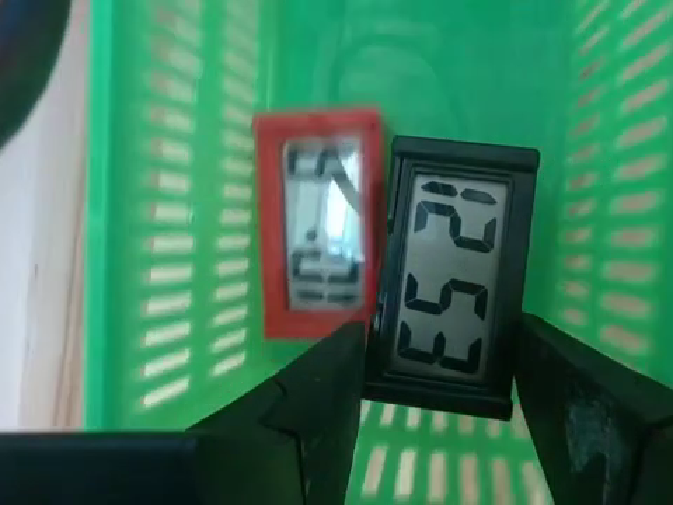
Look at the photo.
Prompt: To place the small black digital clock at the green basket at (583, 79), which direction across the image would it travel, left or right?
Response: right

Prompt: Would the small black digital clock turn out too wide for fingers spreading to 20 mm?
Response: yep

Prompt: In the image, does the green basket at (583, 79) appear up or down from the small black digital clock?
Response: up

